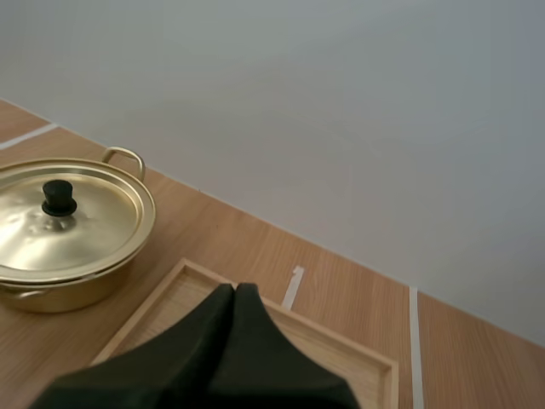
Query: Compare the spot at pixel (524, 281) with the spot at pixel (6, 237): which one is closer to the camera?
Result: The spot at pixel (6, 237)
Query: What is the distance between the camera and the spot at pixel (30, 286), in centimetres? Round it.
Result: ~25 cm
Query: Distance of the spot at pixel (392, 32) from the lens, in centimetres? Round it.
Result: ~33 cm
Query: Estimate, in the real 3D scene, the distance from the spot at pixel (392, 32) to the spot at pixel (72, 228). I need it in centimetres. Round it.
Result: ~36 cm
Query: How far back from the lens is the spot at pixel (68, 333), in centimetres? Round it.
Result: ~30 cm
Query: Guess how far the spot at pixel (82, 320) is from the lens. I need it in centimetres. Round it.
Result: ~31 cm
